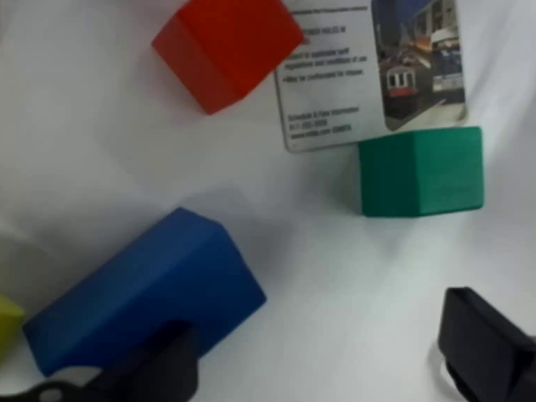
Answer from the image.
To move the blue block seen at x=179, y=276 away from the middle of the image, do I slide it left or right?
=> Left
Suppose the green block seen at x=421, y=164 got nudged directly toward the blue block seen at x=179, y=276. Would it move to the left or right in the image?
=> Left
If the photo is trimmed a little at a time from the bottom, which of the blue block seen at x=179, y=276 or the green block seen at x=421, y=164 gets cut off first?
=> The blue block
